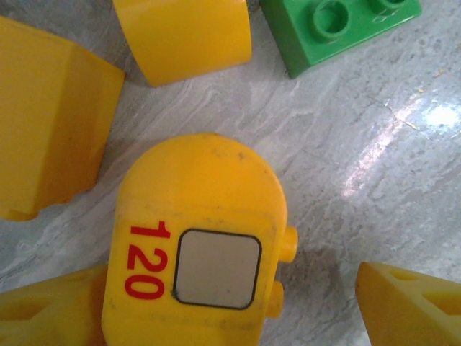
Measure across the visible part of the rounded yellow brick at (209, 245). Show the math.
Actual span: about 4.3 cm
Edge pixels: (113, 234), (294, 255)
Span in pixels = sqrt((294 - 113)^2 + (255 - 234)^2) = 182 px
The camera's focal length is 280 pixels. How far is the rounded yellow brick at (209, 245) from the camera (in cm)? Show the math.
Depth = focal length * actual span / span in pixels = 280 * 4.3 / 182 = 6.6 cm
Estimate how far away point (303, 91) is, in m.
0.090
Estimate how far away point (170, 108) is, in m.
0.090
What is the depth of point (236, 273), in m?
0.065
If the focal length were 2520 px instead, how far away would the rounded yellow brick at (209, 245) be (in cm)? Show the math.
Depth = focal length * actual span / span in pixels = 2520 * 4.3 / 182 = 59.5 cm
